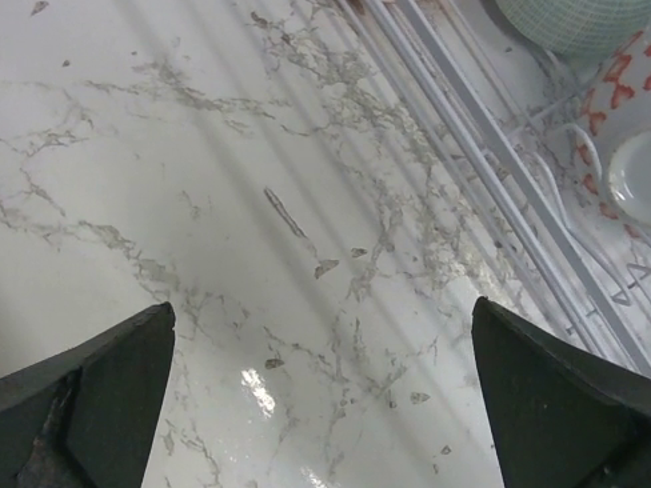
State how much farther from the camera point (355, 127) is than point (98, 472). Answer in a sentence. Point (355, 127) sits 21.1cm further back.
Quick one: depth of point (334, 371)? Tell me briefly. Approximately 29.8cm.
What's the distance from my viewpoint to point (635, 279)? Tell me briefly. Roughly 30.8cm from the viewpoint.
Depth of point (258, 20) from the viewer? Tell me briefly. About 31.4cm.
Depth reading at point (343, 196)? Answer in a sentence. Its depth is about 30.7cm.
